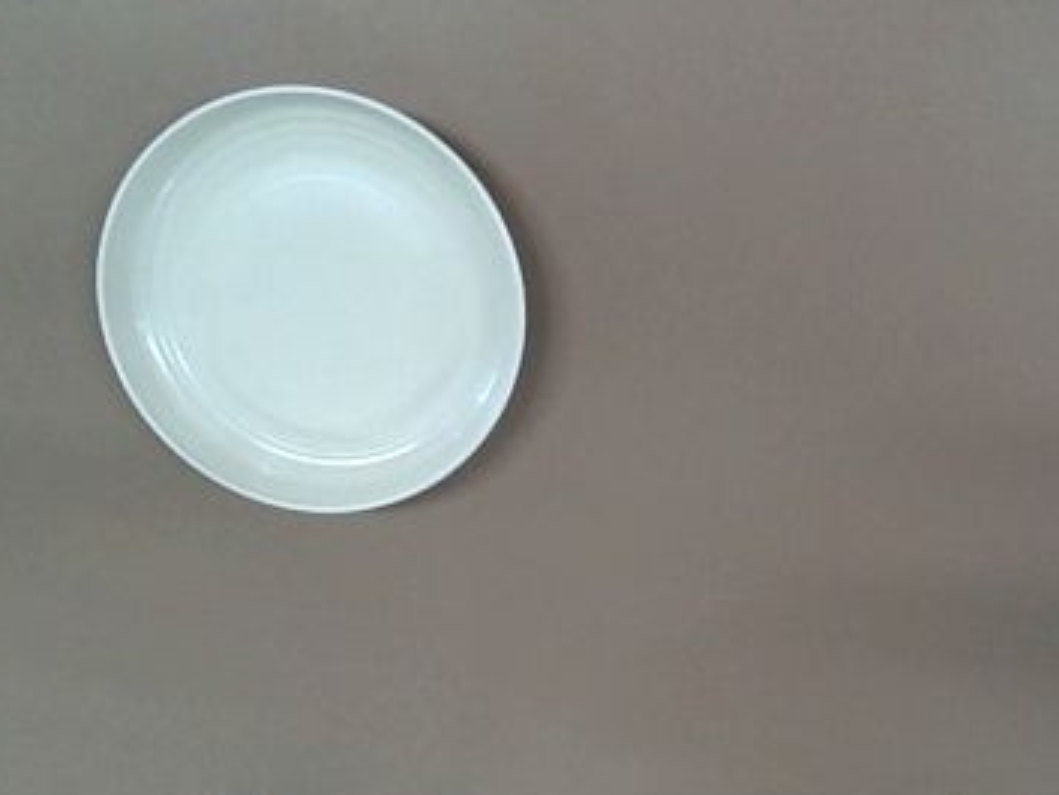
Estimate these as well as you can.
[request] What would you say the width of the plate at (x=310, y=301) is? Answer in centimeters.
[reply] 20 cm.
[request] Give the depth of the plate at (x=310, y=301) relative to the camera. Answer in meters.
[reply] 0.55 m.
